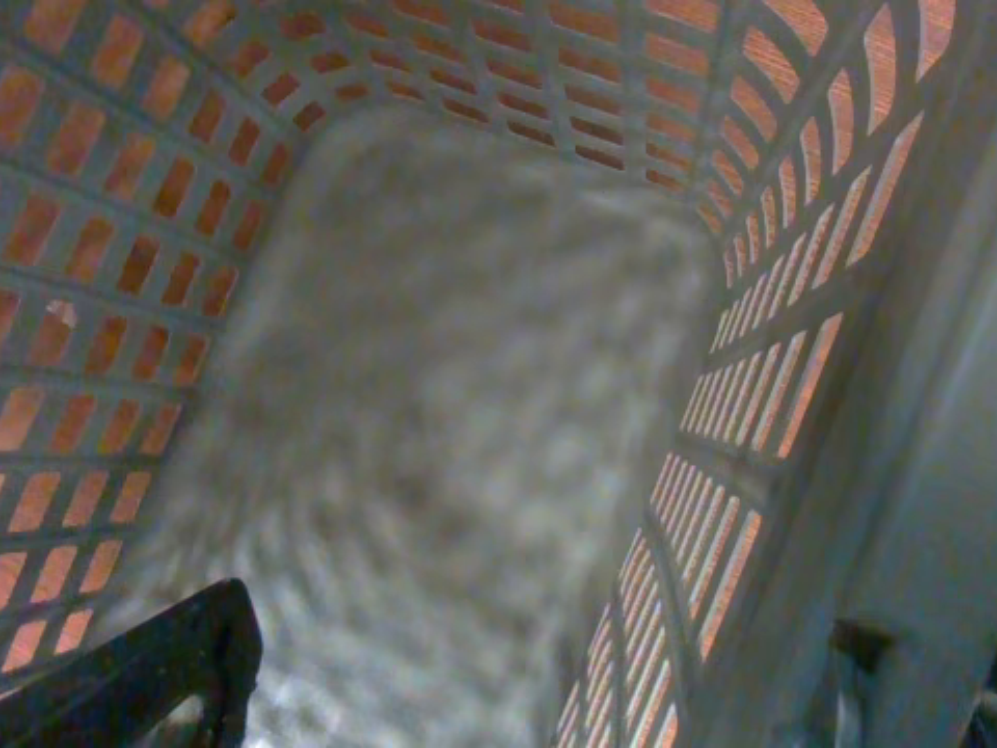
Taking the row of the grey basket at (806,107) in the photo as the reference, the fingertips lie below it.
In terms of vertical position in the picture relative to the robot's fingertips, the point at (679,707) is further down.
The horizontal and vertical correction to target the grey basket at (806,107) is 2.3 inches right and 2.3 inches up.
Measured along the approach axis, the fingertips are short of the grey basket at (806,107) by 5.0 inches.
